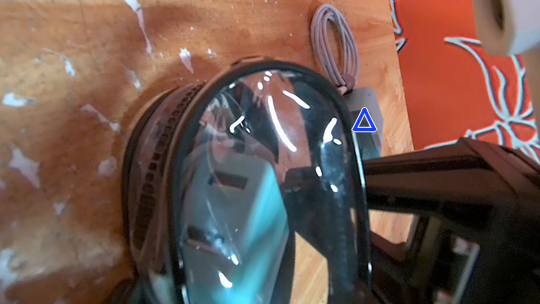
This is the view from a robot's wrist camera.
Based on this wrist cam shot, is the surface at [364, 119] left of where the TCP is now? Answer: No
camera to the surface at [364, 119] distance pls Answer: 23.5 centimetres
